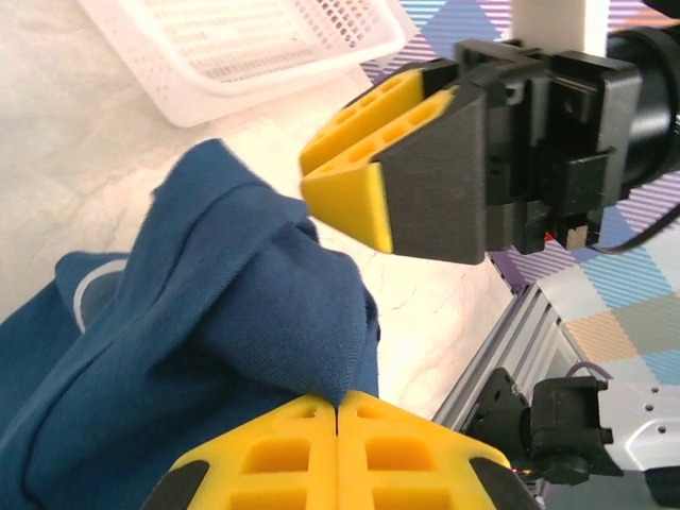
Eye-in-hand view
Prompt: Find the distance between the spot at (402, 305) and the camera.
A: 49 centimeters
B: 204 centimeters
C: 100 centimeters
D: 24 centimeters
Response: A

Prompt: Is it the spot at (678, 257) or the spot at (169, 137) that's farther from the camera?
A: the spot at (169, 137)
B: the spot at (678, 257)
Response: B

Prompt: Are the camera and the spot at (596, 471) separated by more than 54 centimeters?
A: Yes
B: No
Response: B

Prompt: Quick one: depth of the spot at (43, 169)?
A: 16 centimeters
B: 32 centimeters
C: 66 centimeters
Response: B

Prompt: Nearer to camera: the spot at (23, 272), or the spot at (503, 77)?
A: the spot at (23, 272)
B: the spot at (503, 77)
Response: B

